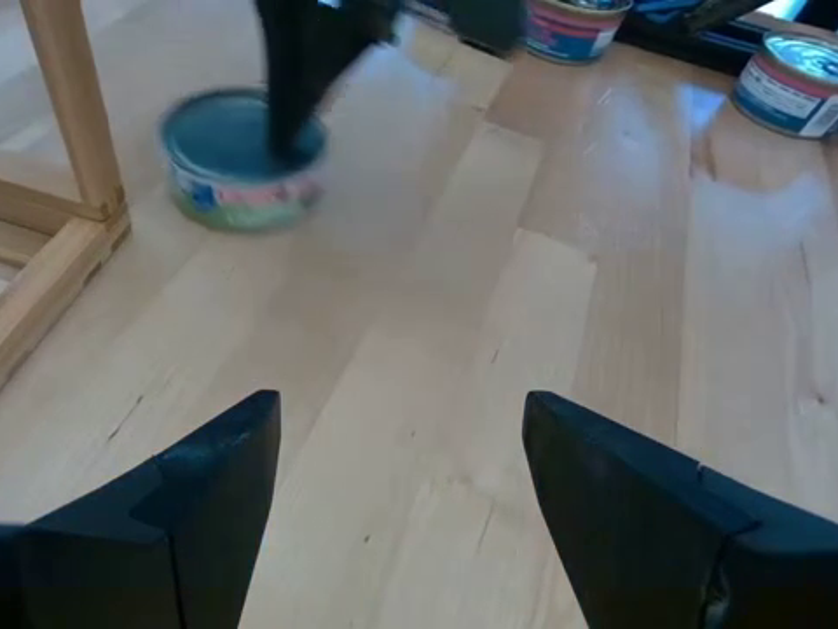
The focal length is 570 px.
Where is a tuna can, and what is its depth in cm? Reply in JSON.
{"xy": [245, 191], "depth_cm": 26.9}
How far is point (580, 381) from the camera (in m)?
0.25
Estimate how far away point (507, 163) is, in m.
0.35
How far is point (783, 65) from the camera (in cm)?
39.8
